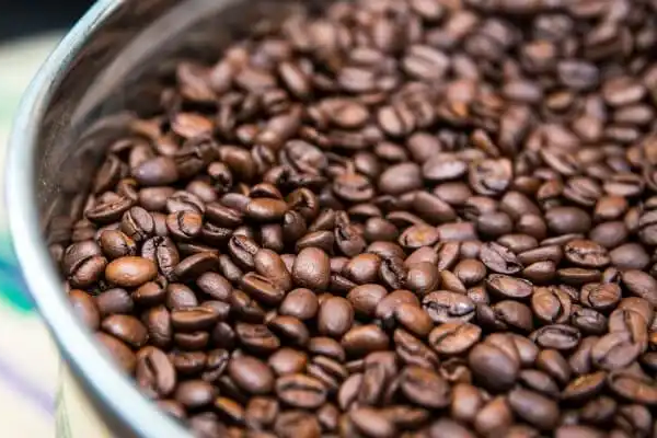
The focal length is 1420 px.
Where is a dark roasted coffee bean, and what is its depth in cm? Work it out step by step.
Location: (556, 336)
Edges: (529, 336), (580, 337)
Size in the image = √((580 − 529)² + (337 − 336)²) = 51 px
Actual size ≈ 1.0 cm
Depth = focal length × actual size ÷ size in the image = 1420 × 1.0 ÷ 51 = 27.8 cm
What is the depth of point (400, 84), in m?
0.352
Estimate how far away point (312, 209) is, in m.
0.309
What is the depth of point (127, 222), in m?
0.305
